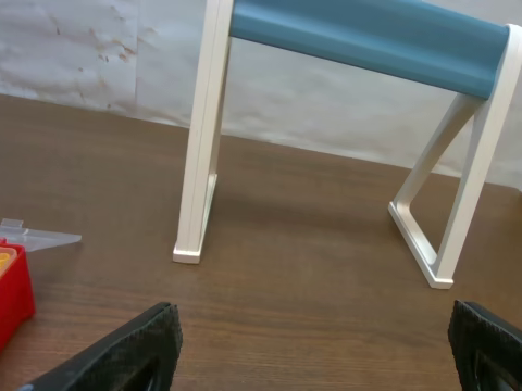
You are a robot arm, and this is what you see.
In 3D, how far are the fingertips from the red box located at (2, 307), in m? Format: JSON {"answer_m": 0.245}
